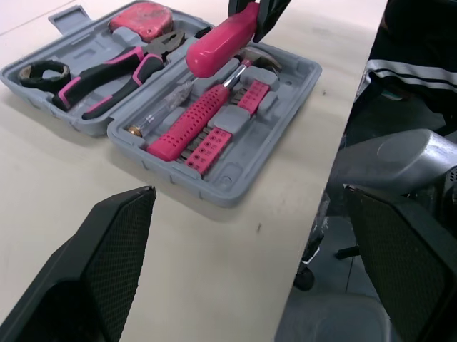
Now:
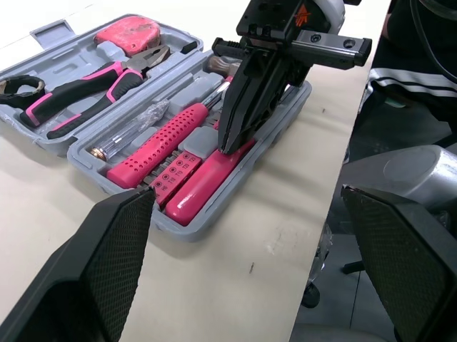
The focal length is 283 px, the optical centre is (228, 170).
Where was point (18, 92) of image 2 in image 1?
[45, 77]
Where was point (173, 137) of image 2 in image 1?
[203, 115]
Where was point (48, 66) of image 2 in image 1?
[67, 52]
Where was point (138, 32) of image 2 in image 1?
[152, 18]
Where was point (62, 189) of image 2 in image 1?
[103, 165]
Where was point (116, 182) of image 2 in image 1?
[157, 155]
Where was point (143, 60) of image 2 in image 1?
[161, 44]
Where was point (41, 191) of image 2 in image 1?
[83, 168]
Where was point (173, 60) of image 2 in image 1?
[189, 44]
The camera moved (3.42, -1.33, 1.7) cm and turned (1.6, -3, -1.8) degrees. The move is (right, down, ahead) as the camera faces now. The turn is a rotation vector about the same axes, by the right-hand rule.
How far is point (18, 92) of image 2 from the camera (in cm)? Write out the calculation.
Match in image 1: (45, 77)
Lens distortion: small
Corrected for the turn = (45, 77) rotated by (-1.6, 3, 1.8) degrees = (70, 83)
Parallax in x = 70 - 18 = 52 px
Pixels from centre = 70 - 228 = -158 px
Depth = (focal length × move right - pixels from centre × move ahead) / parallax = (283 × 3.42 - (-158) × 1.7) / 52 = (967.86 - (-268.6)) / 52 = 1236.46 / 52 = 23.8 cm
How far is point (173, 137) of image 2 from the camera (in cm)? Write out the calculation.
Match in image 1: (203, 115)
Lens distortion: small
Corrected for the turn = (203, 115) rotated by (-1.6, 3, 1.8) degrees = (220, 123)
Parallax in x = 220 - 173 = 47 px
Pixels from centre = 220 - 228 = -8 px
Depth = (focal length × move right - pixels from centre × move ahead) / parallax = (283 × 3.42 - (-8) × 1.7) / 47 = (967.86 - (-13.6)) / 47 = 981.46 / 47 = 20.9 cm
